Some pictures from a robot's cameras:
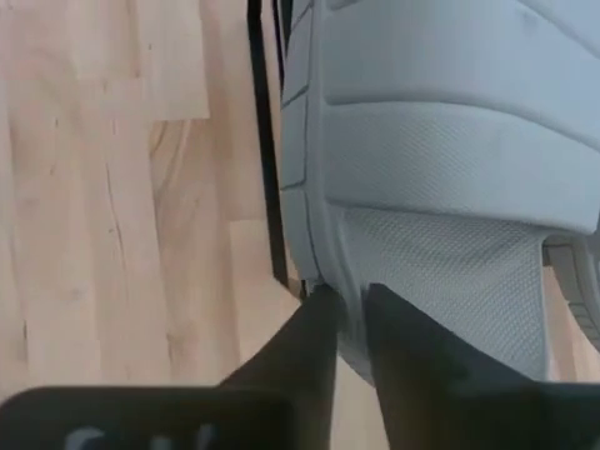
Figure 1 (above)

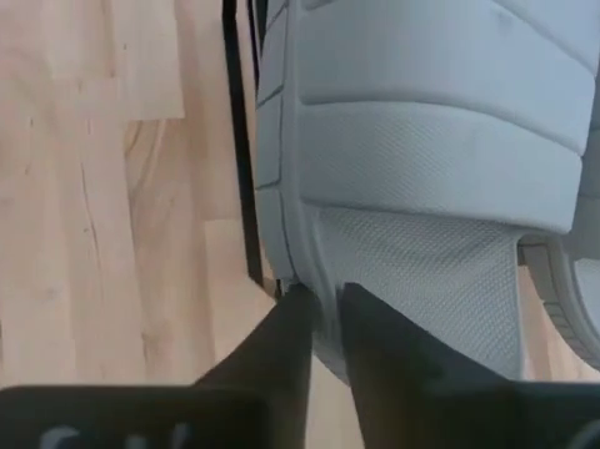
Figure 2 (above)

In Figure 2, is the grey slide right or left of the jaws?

Right

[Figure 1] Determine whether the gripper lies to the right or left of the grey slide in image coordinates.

Left

